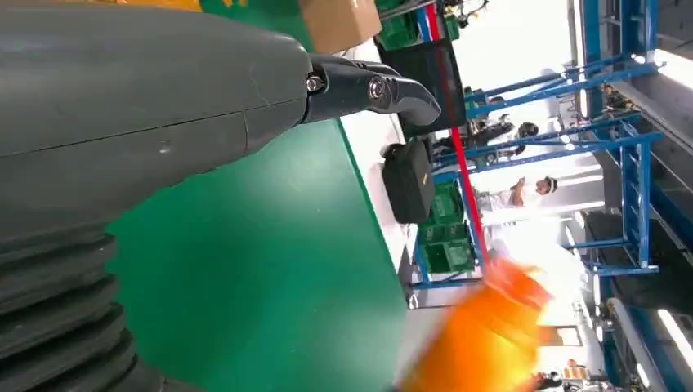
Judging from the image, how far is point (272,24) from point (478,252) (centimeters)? Estimated: 256.4 centimeters.
